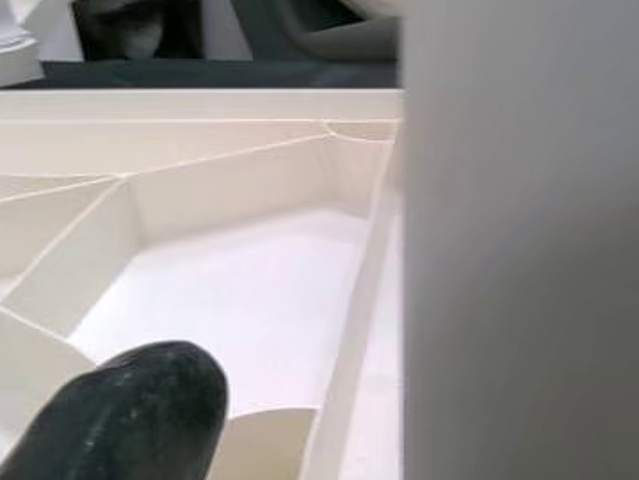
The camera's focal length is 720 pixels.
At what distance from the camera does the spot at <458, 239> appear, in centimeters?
Roughly 5.8cm from the viewpoint.
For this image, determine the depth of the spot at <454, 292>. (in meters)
0.058m or so.
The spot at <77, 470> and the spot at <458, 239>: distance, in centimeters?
That's roughly 4.1cm.
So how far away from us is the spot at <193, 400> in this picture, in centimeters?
Depth: 8.3cm.
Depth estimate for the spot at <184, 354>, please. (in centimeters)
Roughly 10.1cm from the viewpoint.
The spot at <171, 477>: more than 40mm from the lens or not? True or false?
True
